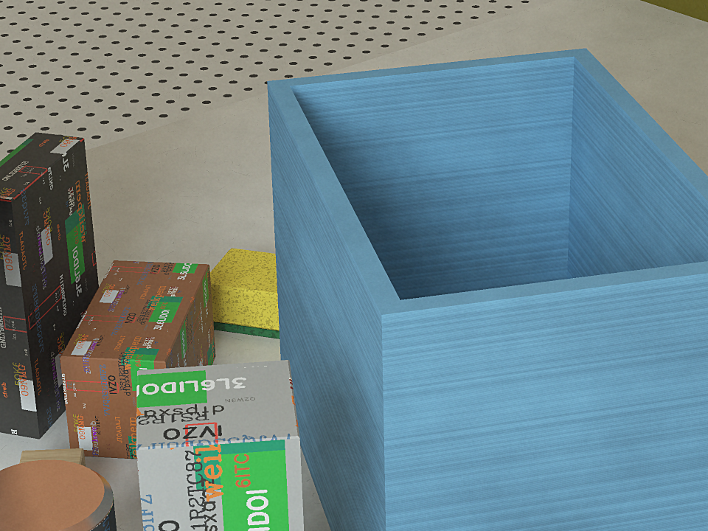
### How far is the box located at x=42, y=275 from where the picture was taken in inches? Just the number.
45.2

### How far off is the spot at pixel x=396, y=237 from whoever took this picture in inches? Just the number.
45.9

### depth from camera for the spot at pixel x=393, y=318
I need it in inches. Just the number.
33.6

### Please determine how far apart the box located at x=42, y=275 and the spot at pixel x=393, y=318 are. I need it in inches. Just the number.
14.2

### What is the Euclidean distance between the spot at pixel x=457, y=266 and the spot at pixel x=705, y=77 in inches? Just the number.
23.2

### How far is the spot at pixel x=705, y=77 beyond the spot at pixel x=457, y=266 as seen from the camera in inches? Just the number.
19.9

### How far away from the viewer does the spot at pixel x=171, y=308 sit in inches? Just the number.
46.2

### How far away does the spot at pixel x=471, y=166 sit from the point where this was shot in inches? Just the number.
45.5

